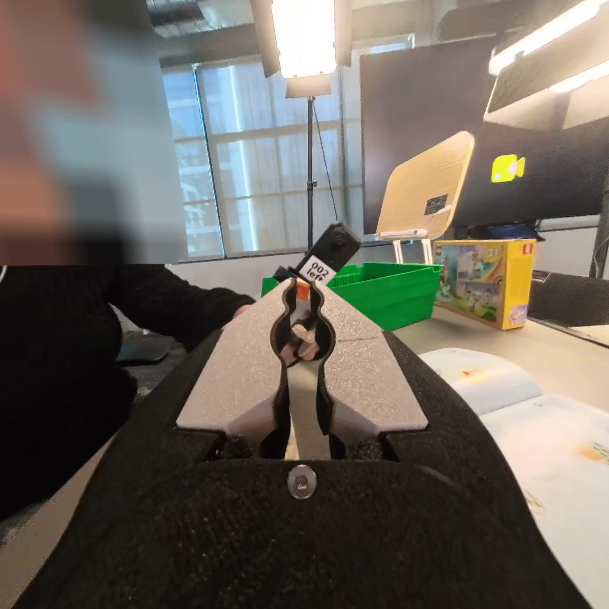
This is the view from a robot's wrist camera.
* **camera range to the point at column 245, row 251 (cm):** 317
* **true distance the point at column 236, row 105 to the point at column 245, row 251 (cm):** 156
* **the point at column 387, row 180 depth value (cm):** 156
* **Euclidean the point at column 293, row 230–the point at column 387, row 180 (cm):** 165
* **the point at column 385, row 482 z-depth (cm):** 5
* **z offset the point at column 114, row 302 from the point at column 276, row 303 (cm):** 29
